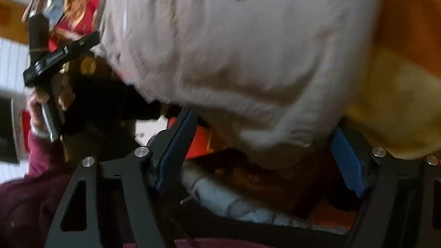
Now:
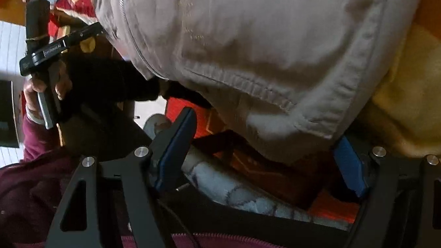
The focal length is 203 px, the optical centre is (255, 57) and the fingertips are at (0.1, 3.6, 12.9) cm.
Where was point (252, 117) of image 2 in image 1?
[244, 132]
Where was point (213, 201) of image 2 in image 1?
[215, 214]
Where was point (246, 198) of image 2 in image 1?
[246, 210]
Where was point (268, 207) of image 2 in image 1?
[267, 217]
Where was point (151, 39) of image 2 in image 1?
[153, 67]
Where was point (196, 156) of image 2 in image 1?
[197, 172]
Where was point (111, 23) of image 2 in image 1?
[115, 49]
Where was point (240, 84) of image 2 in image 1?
[232, 104]
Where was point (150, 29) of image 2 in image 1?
[151, 58]
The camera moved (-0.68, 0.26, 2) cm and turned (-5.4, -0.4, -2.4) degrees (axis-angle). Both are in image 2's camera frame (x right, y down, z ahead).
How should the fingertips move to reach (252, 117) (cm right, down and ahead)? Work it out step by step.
Match in image 1: (244, 132)
Lens distortion: small
Corrected for the turn = (244, 132) rotated by (5.4, 0.4, 2.4) degrees = (243, 110)
Parallax in x = 243 - 252 = -9 px, too small to triangulate
Depth ≈ 12.0 cm
Right of the camera ≈ -0.2 cm
Down from the camera ≈ 3.7 cm
Offset = (right, down, depth) - fingertips = (-0.2, 3.7, 12.0) - (0.1, 3.6, 12.9) = (-0.3, 0.1, -0.9) cm
Would the fingertips close on that exact spot? yes
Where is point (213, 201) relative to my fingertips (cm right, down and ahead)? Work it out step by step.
Match in image 1: (215, 214)
Lens distortion: too large to triangulate
Depth ≈ 22.2 cm
Right of the camera ≈ -5.8 cm
Down from the camera ≈ 19.8 cm
Offset = (right, down, depth) - fingertips = (-5.8, 19.8, 22.2) - (0.1, 3.6, 12.9) = (-5.9, 16.2, 9.3) cm
Would the fingertips close on that exact spot? no
